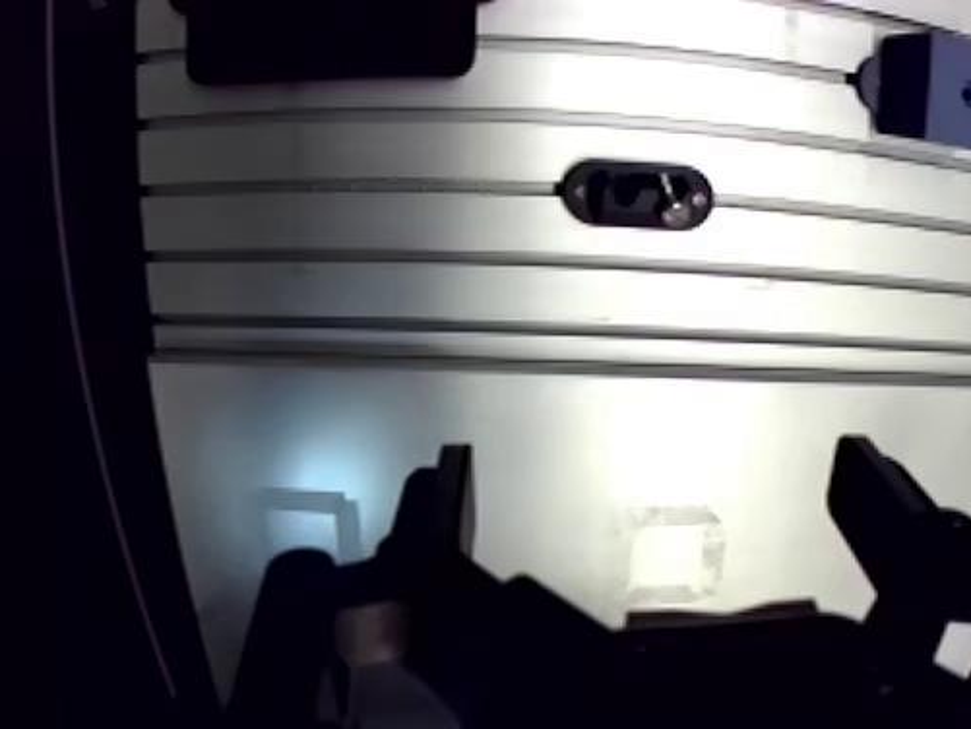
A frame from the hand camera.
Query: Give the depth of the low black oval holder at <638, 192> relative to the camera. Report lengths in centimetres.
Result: Approx. 48.2 cm.
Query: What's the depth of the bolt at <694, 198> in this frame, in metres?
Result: Approx. 0.489 m.
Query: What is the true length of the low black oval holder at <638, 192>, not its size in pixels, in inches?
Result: Approx. 4.3 in.
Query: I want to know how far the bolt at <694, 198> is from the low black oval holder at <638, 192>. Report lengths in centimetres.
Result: Approx. 4.1 cm.
